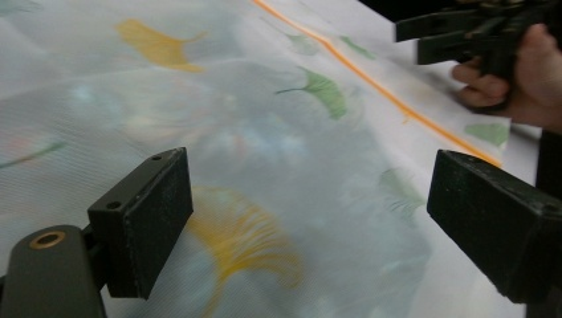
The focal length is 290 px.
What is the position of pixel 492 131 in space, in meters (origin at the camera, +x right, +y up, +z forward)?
(0.226, 0.029, 0.305)

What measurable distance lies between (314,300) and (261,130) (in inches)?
4.25

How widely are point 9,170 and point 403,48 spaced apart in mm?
397

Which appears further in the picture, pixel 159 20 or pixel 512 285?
pixel 159 20

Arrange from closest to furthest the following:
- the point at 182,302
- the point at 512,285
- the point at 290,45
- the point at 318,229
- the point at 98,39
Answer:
the point at 512,285 → the point at 182,302 → the point at 318,229 → the point at 98,39 → the point at 290,45

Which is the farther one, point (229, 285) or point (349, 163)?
point (349, 163)

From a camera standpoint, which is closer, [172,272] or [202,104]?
[172,272]

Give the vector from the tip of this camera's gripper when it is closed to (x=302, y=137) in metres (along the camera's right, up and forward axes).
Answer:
(0.005, 0.018, 0.091)

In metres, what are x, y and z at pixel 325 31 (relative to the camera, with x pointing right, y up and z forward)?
(0.050, 0.144, 0.322)

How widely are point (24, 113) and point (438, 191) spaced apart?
196mm

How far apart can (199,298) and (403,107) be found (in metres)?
0.242

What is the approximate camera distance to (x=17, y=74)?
16.0cm

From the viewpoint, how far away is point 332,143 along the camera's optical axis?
0.209 metres

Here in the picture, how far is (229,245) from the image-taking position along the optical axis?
13.9 centimetres

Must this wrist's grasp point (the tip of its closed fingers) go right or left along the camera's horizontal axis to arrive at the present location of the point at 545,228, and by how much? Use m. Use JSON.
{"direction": "right", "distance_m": 0.048}

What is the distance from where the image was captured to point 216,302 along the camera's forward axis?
0.398 feet

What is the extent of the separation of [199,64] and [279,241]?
0.145m

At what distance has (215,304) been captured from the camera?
12.1 centimetres

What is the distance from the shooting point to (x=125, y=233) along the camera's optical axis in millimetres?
65

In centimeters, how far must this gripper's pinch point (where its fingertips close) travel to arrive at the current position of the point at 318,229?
6.2

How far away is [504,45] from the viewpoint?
10.51 inches

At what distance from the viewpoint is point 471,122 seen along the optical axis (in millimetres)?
303

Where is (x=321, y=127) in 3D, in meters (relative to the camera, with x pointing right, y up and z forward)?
(0.030, 0.024, 0.216)

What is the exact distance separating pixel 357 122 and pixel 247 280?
0.512ft

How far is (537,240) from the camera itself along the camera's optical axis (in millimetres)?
63

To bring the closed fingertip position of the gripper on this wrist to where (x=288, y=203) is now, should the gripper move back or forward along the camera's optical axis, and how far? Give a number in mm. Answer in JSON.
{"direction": "forward", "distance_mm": 53}

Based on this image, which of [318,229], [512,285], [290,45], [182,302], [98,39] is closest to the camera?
[512,285]
